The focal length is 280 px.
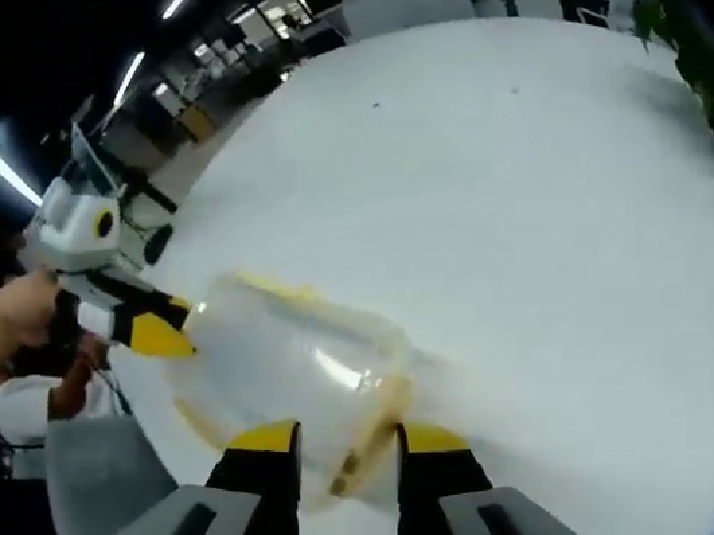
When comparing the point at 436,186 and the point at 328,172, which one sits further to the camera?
the point at 328,172

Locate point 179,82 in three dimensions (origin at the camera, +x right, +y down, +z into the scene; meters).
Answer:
(-3.055, -3.359, 3.501)

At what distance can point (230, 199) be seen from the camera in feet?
1.496

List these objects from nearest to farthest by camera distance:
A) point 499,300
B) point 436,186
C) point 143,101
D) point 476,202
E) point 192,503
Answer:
point 192,503
point 499,300
point 476,202
point 436,186
point 143,101

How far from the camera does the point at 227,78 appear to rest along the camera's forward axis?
11.660 ft

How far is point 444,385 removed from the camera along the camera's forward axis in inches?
6.78

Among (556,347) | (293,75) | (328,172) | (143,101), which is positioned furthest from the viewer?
(143,101)

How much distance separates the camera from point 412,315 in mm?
209

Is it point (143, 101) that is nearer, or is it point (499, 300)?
point (499, 300)

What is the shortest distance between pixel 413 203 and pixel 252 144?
47.5cm

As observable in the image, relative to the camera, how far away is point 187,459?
0.722 feet

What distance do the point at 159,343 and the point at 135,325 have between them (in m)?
0.022

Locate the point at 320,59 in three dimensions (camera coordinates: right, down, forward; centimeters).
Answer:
(-12.2, -76.0, 82.7)

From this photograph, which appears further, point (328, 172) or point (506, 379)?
point (328, 172)

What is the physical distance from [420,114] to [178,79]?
5.474m

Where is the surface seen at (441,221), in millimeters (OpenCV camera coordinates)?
(74, -41, 241)

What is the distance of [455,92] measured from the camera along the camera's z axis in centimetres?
34.5

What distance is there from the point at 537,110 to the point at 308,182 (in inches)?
12.43

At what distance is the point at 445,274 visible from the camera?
0.214 meters

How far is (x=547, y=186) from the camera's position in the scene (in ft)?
0.687

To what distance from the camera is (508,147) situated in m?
0.251

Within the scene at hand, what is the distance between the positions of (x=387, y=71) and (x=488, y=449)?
621 mm

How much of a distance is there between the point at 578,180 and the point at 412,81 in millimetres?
343
